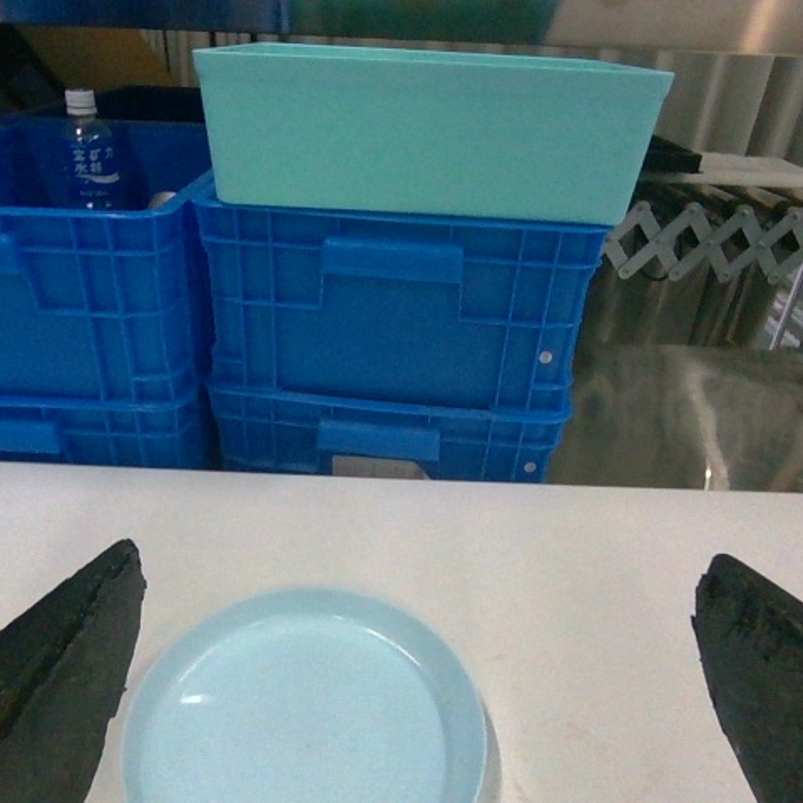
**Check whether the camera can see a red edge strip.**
Nope.

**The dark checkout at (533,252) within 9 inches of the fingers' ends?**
Can't see any dark checkout.

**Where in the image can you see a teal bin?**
(422,132)

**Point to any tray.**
(308,711)

